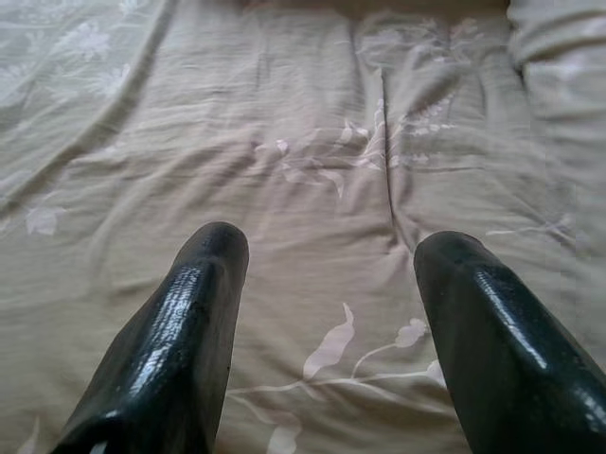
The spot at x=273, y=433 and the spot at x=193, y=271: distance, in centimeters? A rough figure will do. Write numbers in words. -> twenty-four centimetres
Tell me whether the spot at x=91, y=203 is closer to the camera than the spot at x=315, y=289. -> no
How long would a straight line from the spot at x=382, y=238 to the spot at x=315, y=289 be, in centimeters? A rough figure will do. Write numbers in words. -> eight centimetres
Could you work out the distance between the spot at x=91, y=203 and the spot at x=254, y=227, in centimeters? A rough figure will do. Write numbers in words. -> sixteen centimetres
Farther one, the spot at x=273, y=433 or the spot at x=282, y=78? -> the spot at x=282, y=78
